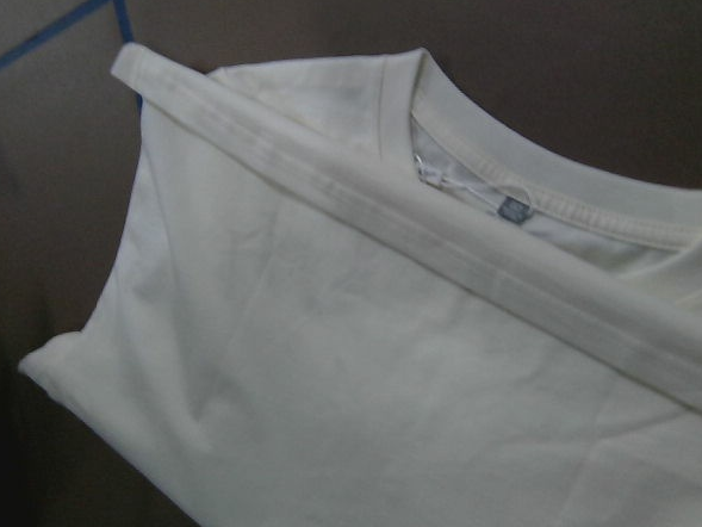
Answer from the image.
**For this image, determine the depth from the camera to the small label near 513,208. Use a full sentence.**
From the viewpoint of this photo, the small label near 513,208 is 289 mm away.

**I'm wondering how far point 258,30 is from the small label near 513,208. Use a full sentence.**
Going straight from the small label near 513,208 to point 258,30 covers 191 mm.

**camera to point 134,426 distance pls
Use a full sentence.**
The photo places point 134,426 at a depth of 399 mm.

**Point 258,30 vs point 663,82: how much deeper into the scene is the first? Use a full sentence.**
Seen from the camera, point 258,30 lies further off than point 663,82 by about 86 mm.

